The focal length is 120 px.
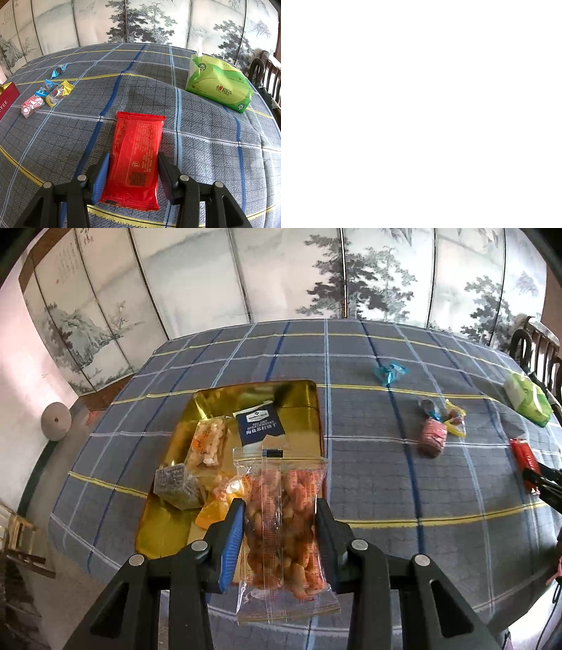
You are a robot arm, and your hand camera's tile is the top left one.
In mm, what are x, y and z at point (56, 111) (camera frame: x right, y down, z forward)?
(-144, -7, 173)

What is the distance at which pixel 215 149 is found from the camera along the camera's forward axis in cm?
13.0

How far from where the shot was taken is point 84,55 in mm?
376

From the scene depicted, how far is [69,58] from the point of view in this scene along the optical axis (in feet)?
1.24

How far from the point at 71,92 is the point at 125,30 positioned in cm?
85.6

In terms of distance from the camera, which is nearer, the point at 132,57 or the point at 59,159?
the point at 59,159

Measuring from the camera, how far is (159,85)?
0.19 m

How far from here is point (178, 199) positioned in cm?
6.1

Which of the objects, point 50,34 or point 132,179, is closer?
point 132,179

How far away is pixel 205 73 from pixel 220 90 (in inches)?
1.52

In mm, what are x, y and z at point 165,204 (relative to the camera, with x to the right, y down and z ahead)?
(26, 85, 89)

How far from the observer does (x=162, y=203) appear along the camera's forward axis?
0.09 metres

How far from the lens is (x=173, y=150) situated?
12.9cm

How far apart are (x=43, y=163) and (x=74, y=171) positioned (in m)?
0.05

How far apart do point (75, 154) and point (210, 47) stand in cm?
115.1

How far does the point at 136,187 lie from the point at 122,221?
0.04 meters

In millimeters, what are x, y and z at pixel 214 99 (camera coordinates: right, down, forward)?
(136, -29, 189)

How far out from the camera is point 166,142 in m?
0.14

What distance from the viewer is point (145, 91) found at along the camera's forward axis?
0.19 m

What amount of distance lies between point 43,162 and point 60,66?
0.26 meters

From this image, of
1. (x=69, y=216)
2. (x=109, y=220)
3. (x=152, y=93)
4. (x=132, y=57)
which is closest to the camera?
(x=69, y=216)

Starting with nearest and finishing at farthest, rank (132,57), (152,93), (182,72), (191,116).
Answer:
(191,116) < (152,93) < (182,72) < (132,57)

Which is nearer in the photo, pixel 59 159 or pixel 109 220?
pixel 109 220
